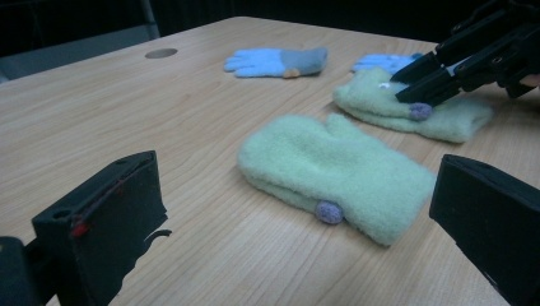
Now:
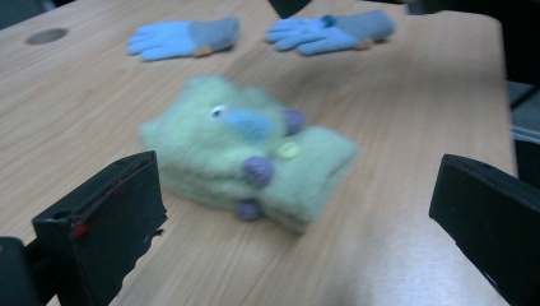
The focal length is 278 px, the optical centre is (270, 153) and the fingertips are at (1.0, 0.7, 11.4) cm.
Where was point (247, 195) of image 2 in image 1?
[333, 196]
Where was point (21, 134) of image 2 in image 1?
[129, 121]
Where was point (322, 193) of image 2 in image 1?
[410, 215]
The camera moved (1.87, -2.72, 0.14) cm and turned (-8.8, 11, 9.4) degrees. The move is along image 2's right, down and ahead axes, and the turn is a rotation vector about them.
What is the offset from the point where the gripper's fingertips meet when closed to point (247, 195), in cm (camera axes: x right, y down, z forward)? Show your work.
In image 1: (333, 196)
Lens distortion: small
With the camera's turn undone = (333, 196) rotated by (8.8, -11, -9.4) degrees = (281, 146)
Shift in y = 146 - 195 = -49 px
Pixels from centre = 146 - 153 = -7 px
Depth = (focal length * move down - pixels from centre * move ahead) / shift = (278 * (-2.72) - (-7) * 0.14) / (-49) = (-756.16 - (-0.98)) / (-49) = -755.18 / (-49) = 15.4 cm
Right of the camera = (x - centre x) * depth / focal length = (247 - 270) * 15.4 / 278 = -1.3 cm
Down from the camera = (y - centre y) * depth / focal length = (195 - 153) * 15.4 / 278 = 2.3 cm
From the fingertips = (right, down, depth) - fingertips = (-1.3, 2.3, 15.4) - (1.0, 0.7, 11.4) = (-2.3, 1.6, 4.0) cm
Between the fingers? no
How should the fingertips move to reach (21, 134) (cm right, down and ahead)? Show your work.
In image 1: (129, 121)
Lens distortion: small
With the camera's turn undone = (129, 121) rotated by (8.8, -11, -9.4) degrees = (41, 102)
Shift in y = 102 - 134 = -32 px
Pixels from centre = 102 - 153 = -51 px
Depth = (focal length * move down - pixels from centre * move ahead) / shift = (278 * (-2.72) - (-51) * 0.14) / (-32) = (-756.16 - (-7.14)) / (-32) = -749.02 / (-32) = 23.4 cm
Right of the camera ≈ -21.2 cm
Down from the camera ≈ -1.6 cm
From the fingertips = (right, down, depth) - fingertips = (-21.2, -1.6, 23.4) - (1.0, 0.7, 11.4) = (-22.2, -2.3, 12.0) cm
Between the fingers? no
